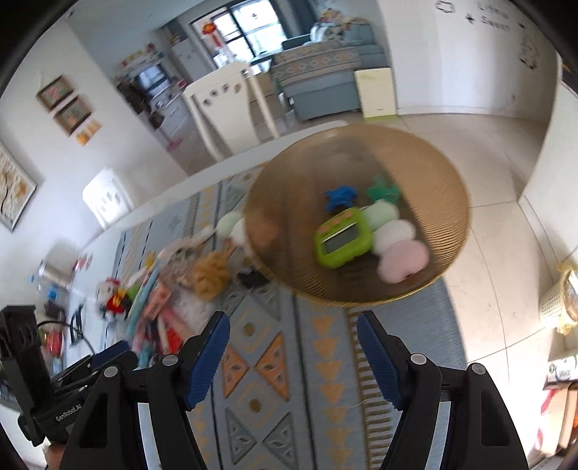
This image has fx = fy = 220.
Question: camera distance: pixel (138, 337) less than pixel (228, 97)? Yes or no?
Answer: Yes.

Question: closer one? pixel (445, 159) / pixel (125, 277)
Answer: Pixel (445, 159).

Question: Depth reading at pixel (370, 269) in centimetres?
Answer: Approx. 24.1 cm.

Question: Give me the depth of pixel (401, 206). Report lengths in centimetres.
Answer: Approx. 27.4 cm.

Question: How far is pixel (344, 332) from me, looking through this camera in centimetres?
Answer: Approx. 23.0 cm.

Question: Can you measure pixel (228, 97) to pixel (344, 332) in centimetres?
Answer: Approx. 108.4 cm.

Question: Please give distance of pixel (370, 269) from pixel (445, 159). Report lengths in centimetres.
Answer: Approx. 16.9 cm.

